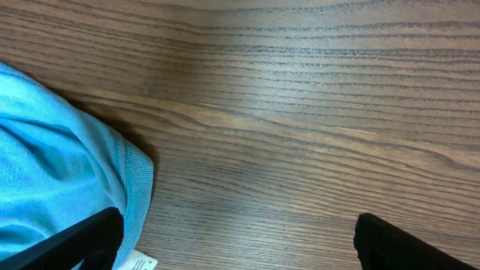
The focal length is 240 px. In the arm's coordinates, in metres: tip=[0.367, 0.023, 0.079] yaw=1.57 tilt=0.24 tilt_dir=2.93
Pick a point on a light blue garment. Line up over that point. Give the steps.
Light blue garment: pixel (52, 165)
Going straight down, the gripper lands at: (233, 155)
Offset right in the image ≈ -0.124 m
Offset up in the image ≈ -0.004 m
Image right, in the arm's axes = (cos(yaw), sin(yaw)) = (cos(1.57), sin(1.57)) = (0.001, 1.000)
Image up, in the arm's axes = (-sin(yaw), cos(yaw)) = (-1.000, 0.001)
Move = offset right × image right + offset up × image up = -0.124 × (0.001, 1.000) + (-0.004) × (-1.000, 0.001) = (0.004, -0.124) m
Goal = tip + move = (0.367, 0.023) + (0.004, -0.124) = (0.371, -0.101) m
Distance to move = √(0.004² + (-0.124)²) = 0.124 m
Lined up to begin with (within 0.02 m)? 0.124 ≥ 0.02, so no
